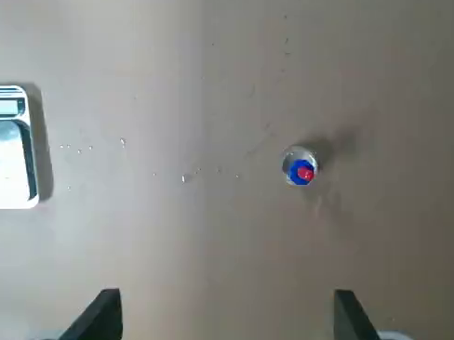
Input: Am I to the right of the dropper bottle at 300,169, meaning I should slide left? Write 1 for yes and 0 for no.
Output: 0
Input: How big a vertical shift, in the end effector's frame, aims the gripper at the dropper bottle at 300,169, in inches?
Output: up by 0.5
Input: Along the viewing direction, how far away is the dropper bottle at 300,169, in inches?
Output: 19.5
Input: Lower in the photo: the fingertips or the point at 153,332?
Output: the point at 153,332
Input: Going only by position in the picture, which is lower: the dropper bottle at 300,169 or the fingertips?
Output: the fingertips
